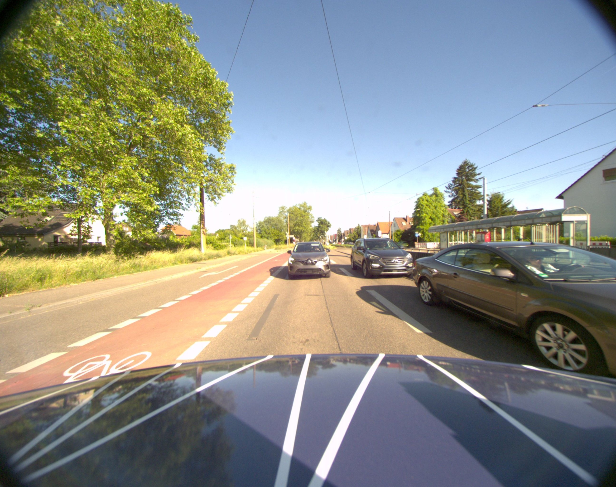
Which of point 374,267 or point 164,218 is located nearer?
point 374,267

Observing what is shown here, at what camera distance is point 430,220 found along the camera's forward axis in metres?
43.6

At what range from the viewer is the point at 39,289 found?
760cm

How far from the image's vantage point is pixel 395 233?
65.8 meters

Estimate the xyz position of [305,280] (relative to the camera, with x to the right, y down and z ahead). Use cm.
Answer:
(-18, 149, 937)

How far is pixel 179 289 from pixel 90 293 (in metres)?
2.69

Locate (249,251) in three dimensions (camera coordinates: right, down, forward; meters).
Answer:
(-9.06, 0.84, 32.71)

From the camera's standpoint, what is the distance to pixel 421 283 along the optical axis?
524cm

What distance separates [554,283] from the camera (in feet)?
11.5

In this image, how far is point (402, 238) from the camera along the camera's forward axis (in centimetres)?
5507

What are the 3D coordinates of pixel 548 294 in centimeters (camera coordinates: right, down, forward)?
(289, 59, 261)

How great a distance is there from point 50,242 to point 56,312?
36137mm

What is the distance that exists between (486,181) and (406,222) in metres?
45.4

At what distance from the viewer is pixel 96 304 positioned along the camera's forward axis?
6663 mm

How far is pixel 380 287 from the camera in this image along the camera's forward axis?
7.66 metres

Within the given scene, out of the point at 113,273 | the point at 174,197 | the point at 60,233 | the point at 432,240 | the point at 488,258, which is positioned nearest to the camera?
the point at 488,258

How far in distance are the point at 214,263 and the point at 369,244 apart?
42.6 ft

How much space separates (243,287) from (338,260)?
11341 millimetres

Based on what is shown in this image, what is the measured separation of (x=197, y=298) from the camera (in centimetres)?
696

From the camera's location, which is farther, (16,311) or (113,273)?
(113,273)

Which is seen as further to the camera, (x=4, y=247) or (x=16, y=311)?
(x=4, y=247)

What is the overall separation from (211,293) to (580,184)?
3940cm

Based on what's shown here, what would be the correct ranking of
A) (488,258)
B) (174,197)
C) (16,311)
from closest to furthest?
(488,258), (16,311), (174,197)
